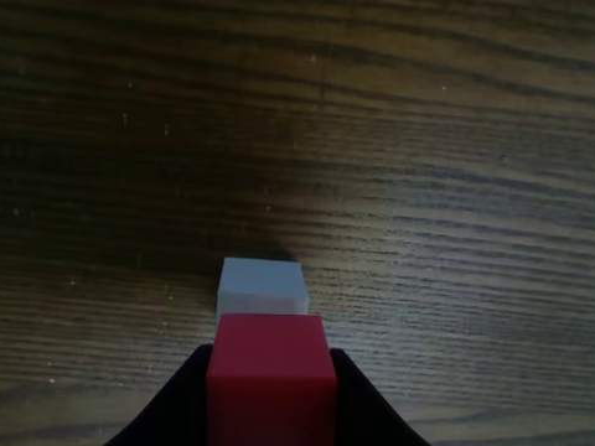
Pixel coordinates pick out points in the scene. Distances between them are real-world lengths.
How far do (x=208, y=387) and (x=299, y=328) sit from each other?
0.026m

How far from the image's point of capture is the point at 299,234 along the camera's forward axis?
13.5cm

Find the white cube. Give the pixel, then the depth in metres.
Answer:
(263, 288), 0.113 metres

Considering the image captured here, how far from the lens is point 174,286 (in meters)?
0.135

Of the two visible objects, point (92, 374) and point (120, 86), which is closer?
point (120, 86)

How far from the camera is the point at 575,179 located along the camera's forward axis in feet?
0.460

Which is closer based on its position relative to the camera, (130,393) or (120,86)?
(120,86)

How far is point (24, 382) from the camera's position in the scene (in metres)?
0.138

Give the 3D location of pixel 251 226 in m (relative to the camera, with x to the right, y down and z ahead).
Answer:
(-0.016, 0.001, 0.132)

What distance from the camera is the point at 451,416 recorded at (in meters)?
0.161

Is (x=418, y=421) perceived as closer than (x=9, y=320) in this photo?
No

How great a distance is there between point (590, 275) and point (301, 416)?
12.7 cm

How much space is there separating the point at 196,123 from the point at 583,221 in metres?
0.134

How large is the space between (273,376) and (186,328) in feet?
0.236

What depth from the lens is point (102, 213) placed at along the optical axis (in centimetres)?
12.6

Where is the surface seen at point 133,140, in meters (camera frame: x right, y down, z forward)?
(-0.051, -0.026, 0.121)

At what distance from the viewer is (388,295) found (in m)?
0.144

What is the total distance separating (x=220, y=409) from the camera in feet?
0.250
